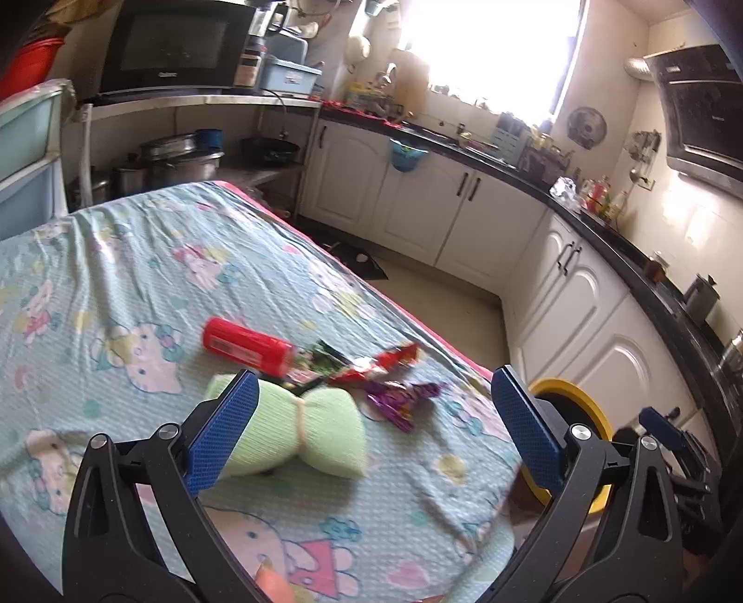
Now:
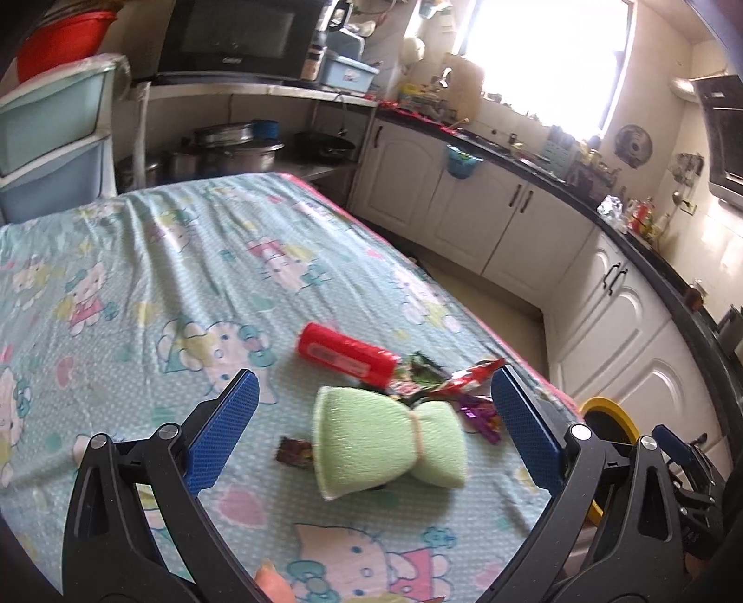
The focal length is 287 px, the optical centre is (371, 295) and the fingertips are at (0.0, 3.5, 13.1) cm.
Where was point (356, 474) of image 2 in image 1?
[235, 457]
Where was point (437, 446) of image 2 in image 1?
[323, 432]
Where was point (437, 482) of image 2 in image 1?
[330, 471]
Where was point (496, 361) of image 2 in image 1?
[408, 347]
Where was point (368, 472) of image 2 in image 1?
[246, 455]
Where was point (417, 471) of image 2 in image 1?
[305, 458]
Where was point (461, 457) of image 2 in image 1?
[357, 445]
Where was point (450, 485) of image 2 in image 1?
[345, 475]
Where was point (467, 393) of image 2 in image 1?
[373, 380]
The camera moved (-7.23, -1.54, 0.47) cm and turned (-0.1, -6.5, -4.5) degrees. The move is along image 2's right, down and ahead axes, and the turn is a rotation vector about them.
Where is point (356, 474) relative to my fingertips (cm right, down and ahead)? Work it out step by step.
Same point in image 1: (235, 457)
Lens distortion: too large to triangulate
Depth by eye: about 16.0 cm
Right of the camera: about -1.0 cm
Down from the camera: about 11.6 cm
Offset = (right, down, depth) - fingertips = (-1.0, 11.6, 16.0) - (0.0, 3.5, 13.1) = (-1.0, 8.1, 2.9) cm
Is that point where the fingertips would close? no
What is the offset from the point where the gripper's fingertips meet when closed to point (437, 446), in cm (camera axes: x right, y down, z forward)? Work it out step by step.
Same point in image 1: (323, 432)
Lens distortion: too large to triangulate
Depth by eye: about 19.4 cm
Right of the camera: about 5.1 cm
Down from the camera: about 11.6 cm
Offset = (right, down, depth) - fingertips = (5.1, 11.6, 19.4) - (0.0, 3.5, 13.1) = (5.1, 8.1, 6.3) cm
Is that point where the fingertips would close? no
